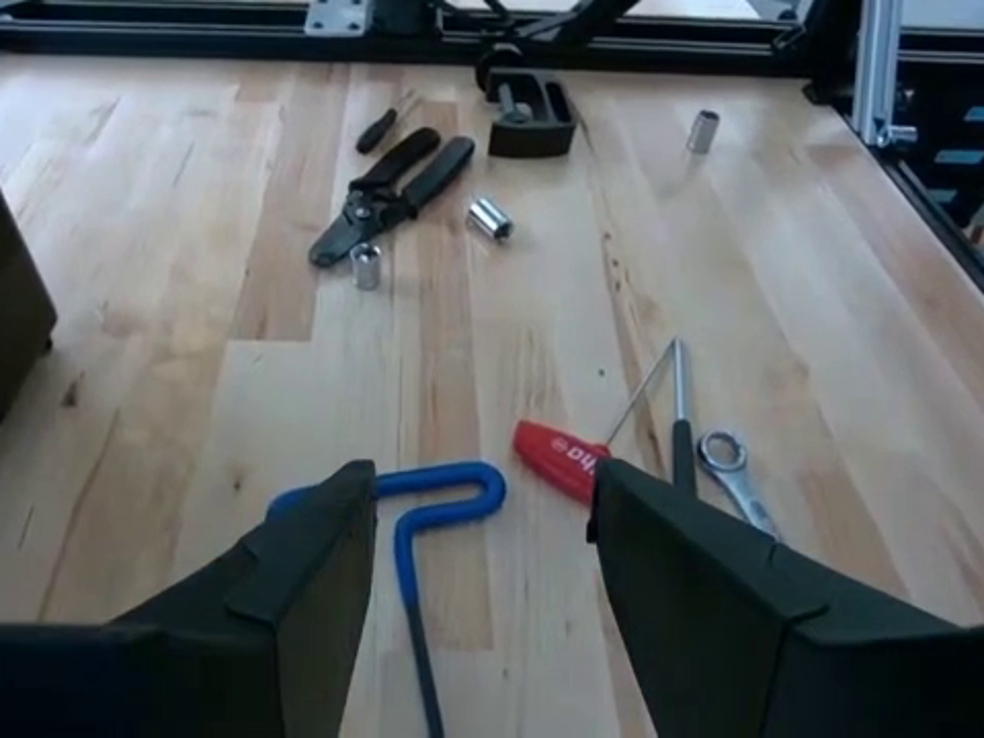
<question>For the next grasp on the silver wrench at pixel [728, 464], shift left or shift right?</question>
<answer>Hmm, right.</answer>
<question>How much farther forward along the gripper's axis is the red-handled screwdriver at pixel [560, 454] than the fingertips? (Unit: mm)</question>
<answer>Roughly 171 millimetres.</answer>
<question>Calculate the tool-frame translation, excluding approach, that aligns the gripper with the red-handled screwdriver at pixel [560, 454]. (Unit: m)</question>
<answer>It's 0.046 metres to the right and 0.080 metres down in the gripper's frame.</answer>
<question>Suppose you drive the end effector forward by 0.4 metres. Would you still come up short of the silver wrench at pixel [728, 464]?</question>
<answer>no</answer>
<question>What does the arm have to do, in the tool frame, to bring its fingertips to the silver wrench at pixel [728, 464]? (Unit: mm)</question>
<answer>Measured from the fingertips in the tool frame, the silver wrench at pixel [728, 464] lies 129 millimetres to the right, 91 millimetres down and 183 millimetres forward.</answer>
